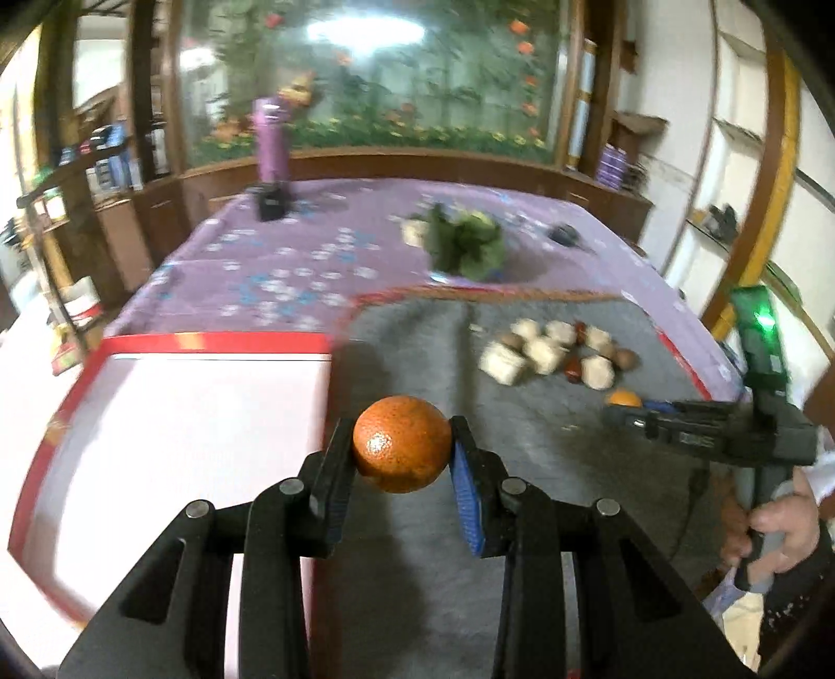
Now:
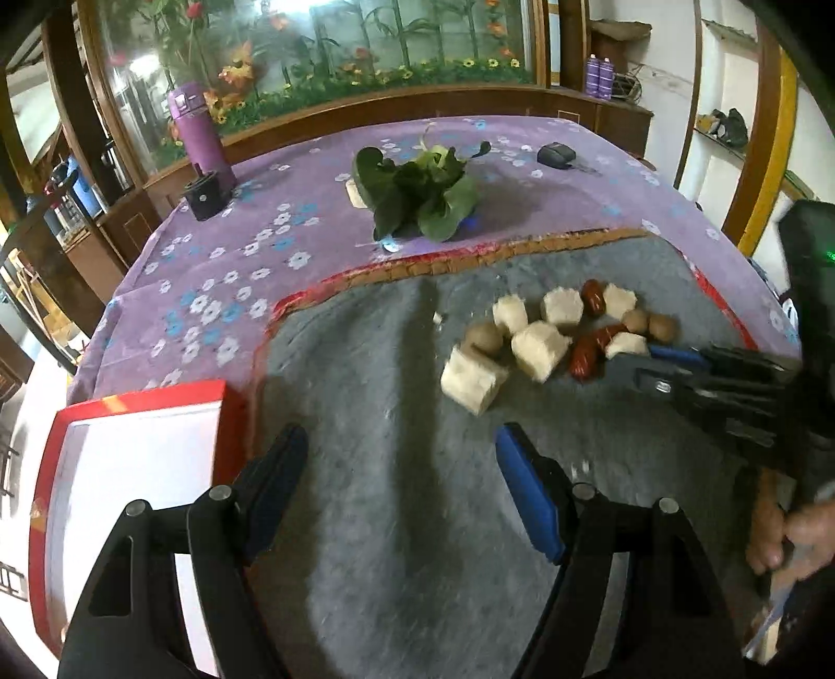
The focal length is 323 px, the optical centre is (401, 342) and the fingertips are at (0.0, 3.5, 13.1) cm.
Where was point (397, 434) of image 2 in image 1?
[453, 390]
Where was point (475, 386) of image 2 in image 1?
[506, 364]
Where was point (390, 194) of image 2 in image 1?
[446, 242]
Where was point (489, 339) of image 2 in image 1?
[512, 341]
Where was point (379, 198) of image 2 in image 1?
[440, 242]
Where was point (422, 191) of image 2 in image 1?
[464, 244]
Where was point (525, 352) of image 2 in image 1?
[535, 353]
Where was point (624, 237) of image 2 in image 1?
[606, 300]
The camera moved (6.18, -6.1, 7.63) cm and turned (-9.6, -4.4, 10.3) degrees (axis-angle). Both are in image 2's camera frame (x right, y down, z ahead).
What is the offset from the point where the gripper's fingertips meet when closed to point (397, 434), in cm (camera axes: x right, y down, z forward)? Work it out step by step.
Same point in image 1: (453, 390)
Lens distortion: small
Corrected for the turn = (453, 390) rotated by (9.6, 4.4, -10.3) degrees = (481, 324)
Parallax in y = 324 - 434 = -110 px
Pixels from centre = 324 - 342 = -18 px
Depth = (focal length × move down - pixels from centre × move ahead) / parallax = (323 × (-6.1) - (-18) × 7.63) / (-110) = (-1970.3 - (-137.34)) / (-110) = -1832.96 / (-110) = 16.7 cm
Right of the camera ≈ -0.2 cm
Down from the camera ≈ 4.9 cm
Offset = (right, down, depth) - fingertips = (-0.2, 4.9, 16.7) - (0.0, 3.5, 13.1) = (-0.2, 1.4, 3.6) cm
Between the fingers? no
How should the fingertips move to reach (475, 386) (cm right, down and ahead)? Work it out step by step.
Same point in image 1: (506, 364)
Lens distortion: small
Corrected for the turn = (506, 364) rotated by (9.6, 4.4, -10.3) degrees = (532, 288)
Parallax in y = 288 - 386 = -98 px
Pixels from centre = 288 - 342 = -54 px
Depth = (focal length × move down - pixels from centre × move ahead) / parallax = (323 × (-6.1) - (-54) × 7.63) / (-98) = (-1970.3 - (-412.02)) / (-98) = -1558.28 / (-98) = 15.9 cm
Right of the camera ≈ 3.8 cm
Down from the camera ≈ 2.2 cm
Offset = (right, down, depth) - fingertips = (3.8, 2.2, 15.9) - (0.0, 3.5, 13.1) = (3.8, -1.3, 2.8) cm
Between the fingers? no
